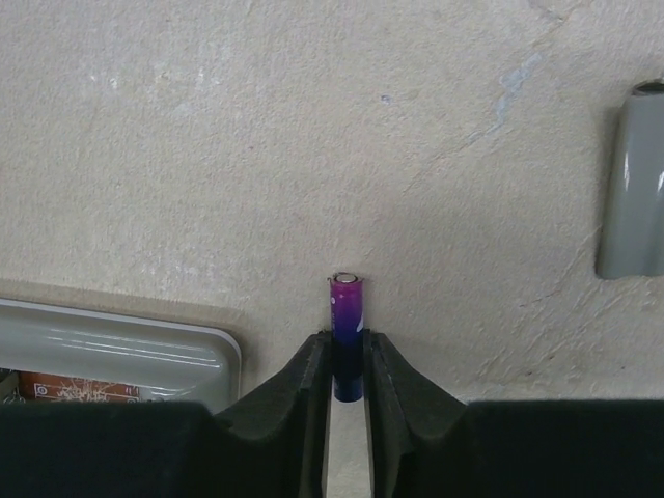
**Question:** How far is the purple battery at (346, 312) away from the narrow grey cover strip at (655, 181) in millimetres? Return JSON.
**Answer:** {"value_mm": 98}

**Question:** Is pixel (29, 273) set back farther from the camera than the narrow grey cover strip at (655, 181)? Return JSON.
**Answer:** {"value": true}

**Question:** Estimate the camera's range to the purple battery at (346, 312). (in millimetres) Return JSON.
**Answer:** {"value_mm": 139}

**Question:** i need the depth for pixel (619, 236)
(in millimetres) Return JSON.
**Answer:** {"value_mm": 132}

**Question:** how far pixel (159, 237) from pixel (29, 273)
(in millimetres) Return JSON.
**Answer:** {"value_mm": 48}

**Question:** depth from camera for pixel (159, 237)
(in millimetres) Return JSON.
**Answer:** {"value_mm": 146}

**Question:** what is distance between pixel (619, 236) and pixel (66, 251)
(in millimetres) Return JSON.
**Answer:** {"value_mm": 175}

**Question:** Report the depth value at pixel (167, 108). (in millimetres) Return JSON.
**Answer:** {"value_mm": 135}

